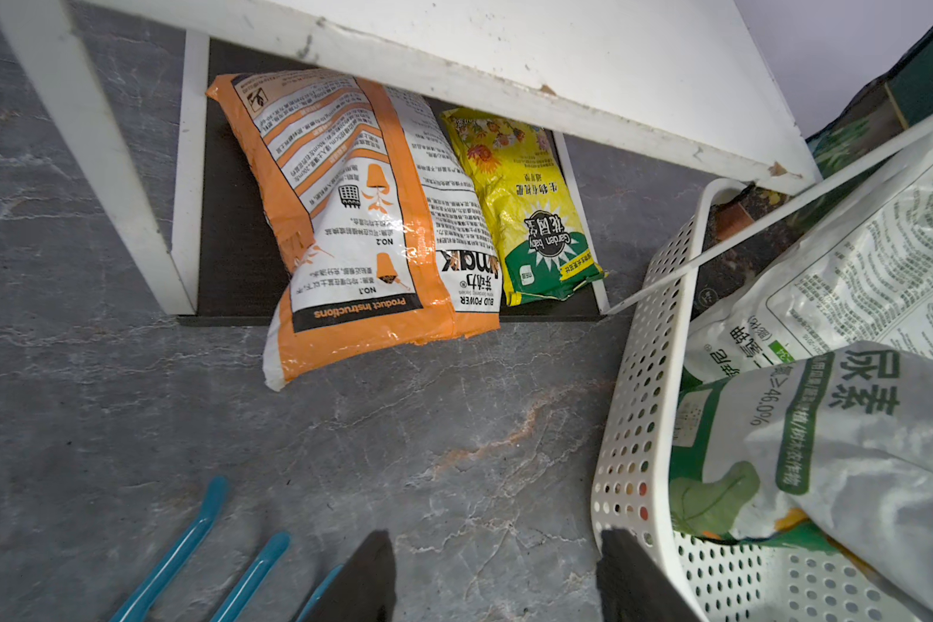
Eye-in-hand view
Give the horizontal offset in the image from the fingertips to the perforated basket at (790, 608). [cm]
23.4 centimetres right.
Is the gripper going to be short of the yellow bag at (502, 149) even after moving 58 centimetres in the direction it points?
No.
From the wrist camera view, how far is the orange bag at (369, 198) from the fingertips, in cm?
Approximately 15.6 centimetres.
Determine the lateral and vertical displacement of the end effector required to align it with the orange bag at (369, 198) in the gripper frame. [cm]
6.0 centimetres left, 5.4 centimetres up.
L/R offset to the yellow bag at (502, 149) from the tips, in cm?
0.7 centimetres right.
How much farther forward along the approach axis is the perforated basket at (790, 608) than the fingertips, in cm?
Approximately 12.0 centimetres.
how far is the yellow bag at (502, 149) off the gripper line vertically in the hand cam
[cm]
6.6 centimetres up.
